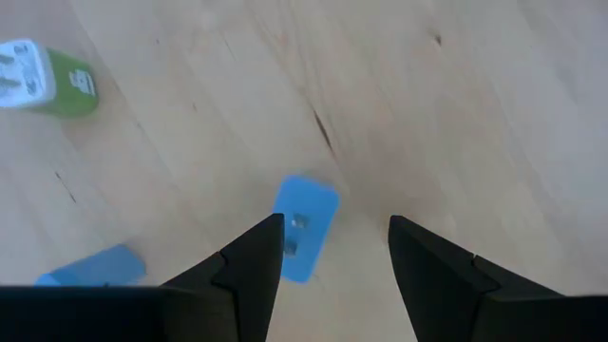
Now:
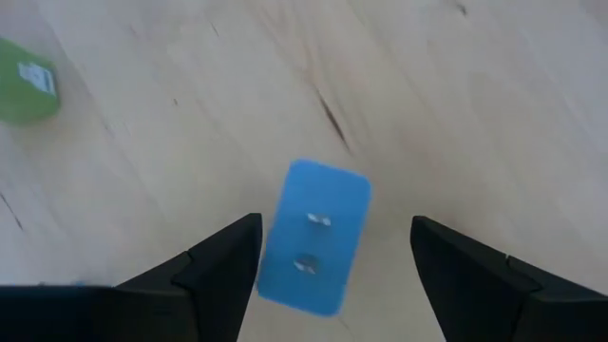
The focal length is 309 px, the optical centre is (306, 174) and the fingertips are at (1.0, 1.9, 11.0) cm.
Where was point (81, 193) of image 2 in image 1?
[119, 176]
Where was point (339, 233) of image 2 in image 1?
[314, 229]
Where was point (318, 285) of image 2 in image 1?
[297, 263]
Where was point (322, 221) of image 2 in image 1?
[299, 226]
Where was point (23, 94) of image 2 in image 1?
[72, 97]
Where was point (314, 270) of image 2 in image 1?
[297, 252]
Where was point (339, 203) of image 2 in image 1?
[316, 207]
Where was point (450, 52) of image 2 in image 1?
[423, 77]
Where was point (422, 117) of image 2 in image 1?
[394, 130]
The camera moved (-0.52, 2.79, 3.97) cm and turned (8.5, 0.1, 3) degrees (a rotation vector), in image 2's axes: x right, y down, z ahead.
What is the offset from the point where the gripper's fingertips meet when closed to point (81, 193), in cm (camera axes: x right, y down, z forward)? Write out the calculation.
Match in image 1: (119, 176)
Lens distortion: small
Without the rotation = (119, 176) rotated by (-8.5, -0.1, -3) degrees = (117, 232)
Shift in y = 232 - 193 = 39 px
Pixels from centre = 232 - 174 = 58 px
Depth = (focal length * move down - pixels from centre * move ahead) / shift = (309 * 2.79 - 58 * 3.97) / 39 = (862.11 - 230.26) / 39 = 631.85 / 39 = 16.2 cm
Right of the camera ≈ -12.0 cm
Down from the camera ≈ 1.0 cm
From the fingertips = (right, down, depth) - fingertips = (-12.0, 1.0, 16.2) - (1.0, 1.9, 11.0) = (-13.0, -0.9, 5.2) cm
Would the fingertips close on that exact spot? no
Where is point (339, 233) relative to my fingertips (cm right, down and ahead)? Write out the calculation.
Match in image 1: (314, 229)
Lens distortion: small
Without the rotation = (314, 229) rotated by (-8.5, -0.1, -3) degrees = (318, 277)
Shift in y = 277 - 233 = 44 px
Pixels from centre = 277 - 174 = 103 px
Depth = (focal length * move down - pixels from centre * move ahead) / shift = (309 * 2.79 - 103 * 3.97) / 44 = (862.11 - 408.91) / 44 = 453.2 / 44 = 10.3 cm
Right of the camera = (x - centre x) * depth / focal length = (339 - 306) * 10.3 / 309 = 1.1 cm
Down from the camera = (y - centre y) * depth / focal length = (233 - 174) * 10.3 / 309 = 2.0 cm
From the fingertips = (right, down, depth) - fingertips = (1.1, 2.0, 10.3) - (1.0, 1.9, 11.0) = (0.1, 0.1, -0.7) cm
Would the fingertips close on that exact spot? yes
